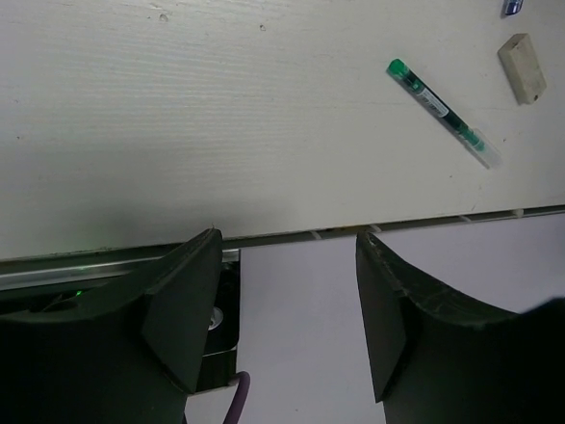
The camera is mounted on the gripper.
The fingertips would draw level with the grey eraser @ x=520, y=68 after a forward move of 18 centimetres.
Seen from the wrist camera, the grey eraser @ x=520, y=68 is offset from the fingertips by 17 centimetres right.
Along the gripper's pointing direction, the green-tipped pen @ x=442, y=112 lies ahead of the fingertips by 14 centimetres.
